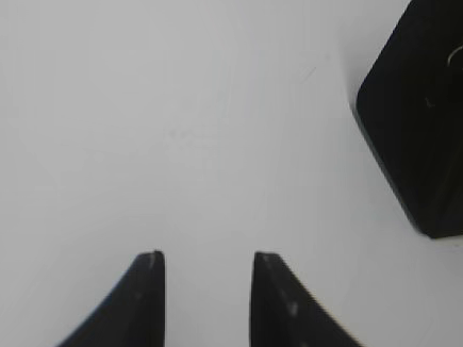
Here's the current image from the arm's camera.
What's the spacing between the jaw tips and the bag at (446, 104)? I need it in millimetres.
292 millimetres.
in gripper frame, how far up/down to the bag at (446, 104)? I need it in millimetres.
Down: 25 millimetres.
